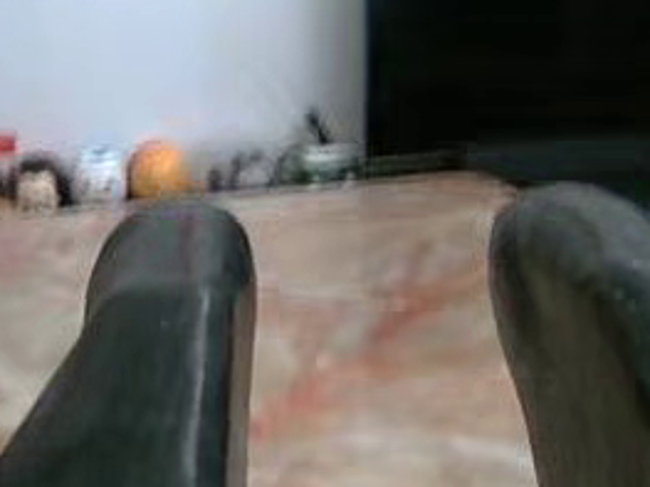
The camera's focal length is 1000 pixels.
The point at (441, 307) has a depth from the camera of 73.3 cm.
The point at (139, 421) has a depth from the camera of 6.4 cm.
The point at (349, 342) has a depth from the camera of 66.9 cm.
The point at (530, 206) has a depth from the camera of 9.7 cm.
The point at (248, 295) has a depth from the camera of 9.1 cm.
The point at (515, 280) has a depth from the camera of 9.9 cm.
